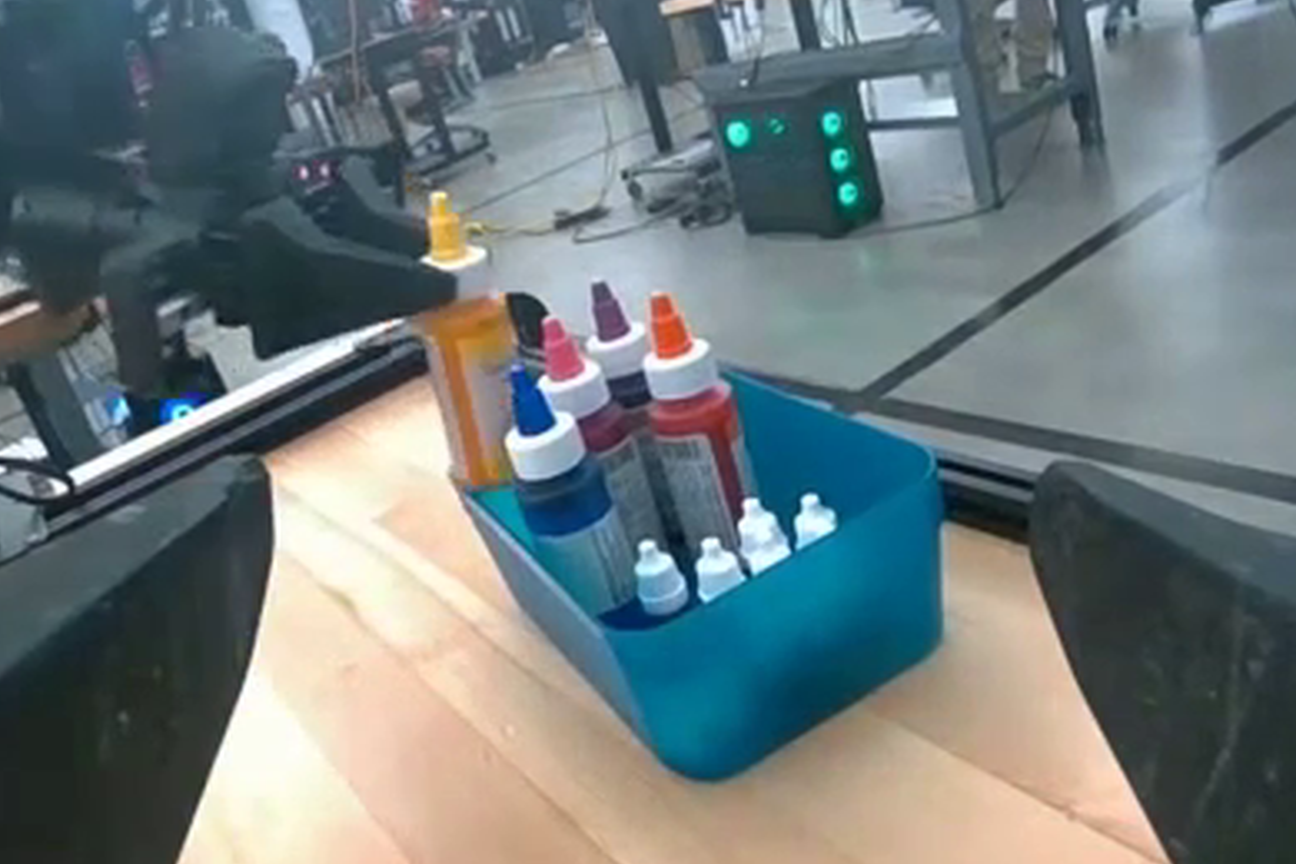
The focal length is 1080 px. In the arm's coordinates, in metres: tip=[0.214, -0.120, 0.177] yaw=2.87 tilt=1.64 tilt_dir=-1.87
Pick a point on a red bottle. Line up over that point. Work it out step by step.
Red bottle: pixel (696, 420)
Where the gripper would land: below the picture
Gap right in the picture ≈ 0.015 m
Gap up in the picture ≈ 0.264 m
Picture right, in the arm's axes = (cos(yaw), sin(yaw)) = (cos(2.87), sin(2.87)) = (-0.963, 0.268)
Picture up, in the arm's axes = (-sin(yaw), cos(yaw)) = (-0.268, -0.963)
Move = gap right · picture right + gap up · picture up = 0.015 · (-0.963, 0.268) + 0.264 · (-0.268, -0.963) = (-0.085, -0.250) m
Target = tip + move = (0.214, -0.120) + (-0.085, -0.250) = (0.129, -0.370) m
Distance to move = √((-0.085)² + (-0.250)²) = 0.264 m
Lined up already (within 0.02 m)? 0.264 ≥ 0.02, so no
